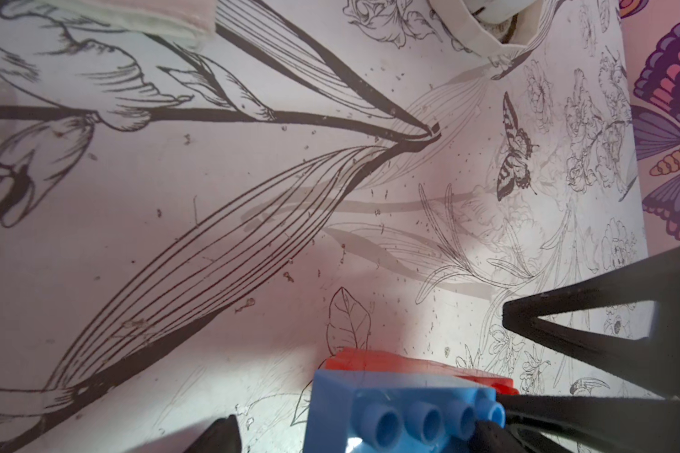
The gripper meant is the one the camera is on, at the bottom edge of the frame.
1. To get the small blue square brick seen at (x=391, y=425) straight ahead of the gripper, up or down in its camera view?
up
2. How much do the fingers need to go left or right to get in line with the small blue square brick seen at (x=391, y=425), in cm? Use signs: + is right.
+0.8
